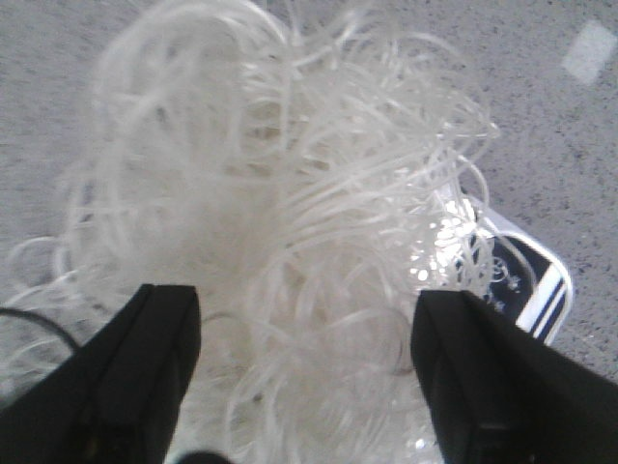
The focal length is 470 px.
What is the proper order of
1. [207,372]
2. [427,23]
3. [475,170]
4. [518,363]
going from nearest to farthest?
[518,363]
[207,372]
[475,170]
[427,23]

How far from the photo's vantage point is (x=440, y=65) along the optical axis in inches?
10.89

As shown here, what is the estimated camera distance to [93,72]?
0.860 feet

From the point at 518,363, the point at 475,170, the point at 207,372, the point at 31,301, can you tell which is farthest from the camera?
the point at 475,170

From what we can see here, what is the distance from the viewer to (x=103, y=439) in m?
0.07

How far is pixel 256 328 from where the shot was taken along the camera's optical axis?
204mm

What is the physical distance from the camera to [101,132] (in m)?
0.25

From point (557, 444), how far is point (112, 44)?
27.7 centimetres

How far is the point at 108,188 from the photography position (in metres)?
0.24

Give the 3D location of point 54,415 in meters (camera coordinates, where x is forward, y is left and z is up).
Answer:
(0.066, 0.035, -0.028)

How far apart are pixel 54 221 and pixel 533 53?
0.923 feet

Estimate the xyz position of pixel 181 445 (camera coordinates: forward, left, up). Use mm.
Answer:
(206, 56, -101)

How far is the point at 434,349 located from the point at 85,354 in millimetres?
65

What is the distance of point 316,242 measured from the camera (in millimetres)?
209

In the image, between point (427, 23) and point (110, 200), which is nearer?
point (110, 200)

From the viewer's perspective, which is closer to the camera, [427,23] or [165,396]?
[165,396]

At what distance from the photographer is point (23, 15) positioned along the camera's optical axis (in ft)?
0.88

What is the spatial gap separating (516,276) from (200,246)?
15.0 cm

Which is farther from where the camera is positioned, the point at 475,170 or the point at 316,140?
the point at 475,170

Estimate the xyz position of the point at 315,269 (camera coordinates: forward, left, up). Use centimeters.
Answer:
(20.7, -0.2, -2.6)

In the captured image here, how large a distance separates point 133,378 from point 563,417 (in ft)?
0.21

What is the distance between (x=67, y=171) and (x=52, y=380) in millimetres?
199

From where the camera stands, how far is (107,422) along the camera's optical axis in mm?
68
